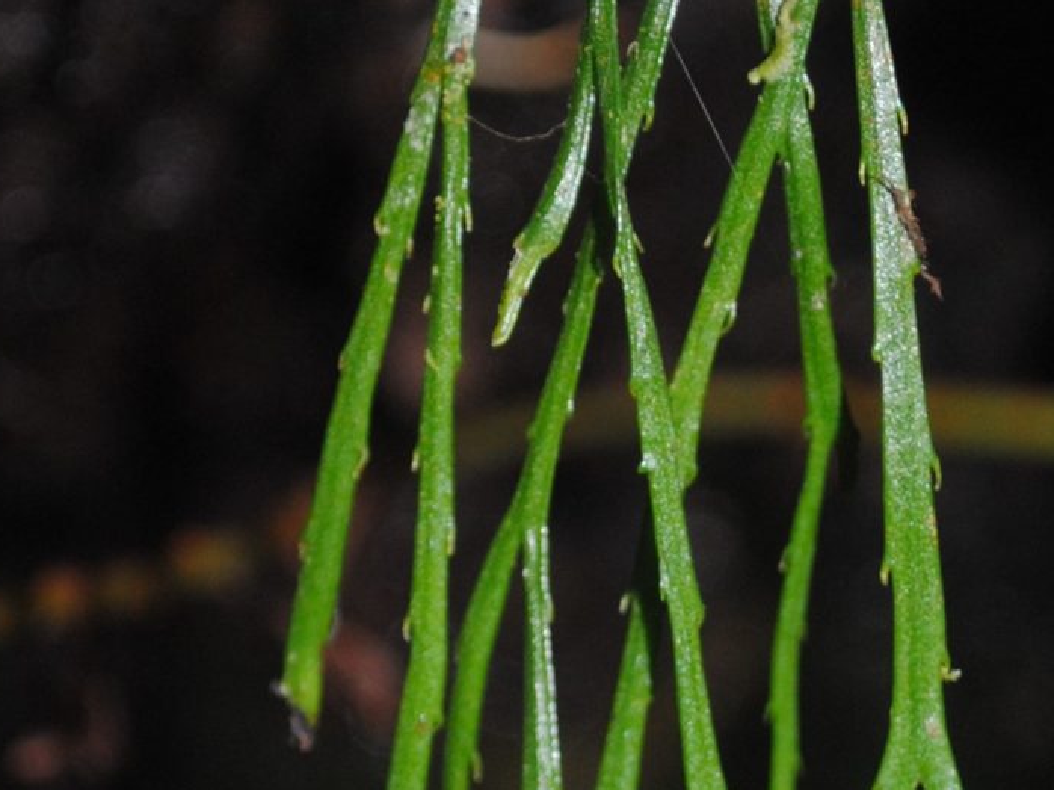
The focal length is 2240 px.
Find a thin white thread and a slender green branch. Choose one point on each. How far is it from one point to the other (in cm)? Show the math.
Thin white thread: at (701, 101), depth ≈ 15.4 cm
Slender green branch: at (551, 200), depth ≈ 14.3 cm
Gap in the image plane ≈ 1.2 cm
Depth gap = 15.4 - 14.3 = 1.1 cm
Distance = √(gap in the image plane² + depth gap²) = √(1.2² + 1.1²) = 1.6 cm
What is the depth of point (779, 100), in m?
0.145
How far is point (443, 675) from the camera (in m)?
0.148
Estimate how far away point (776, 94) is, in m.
0.145
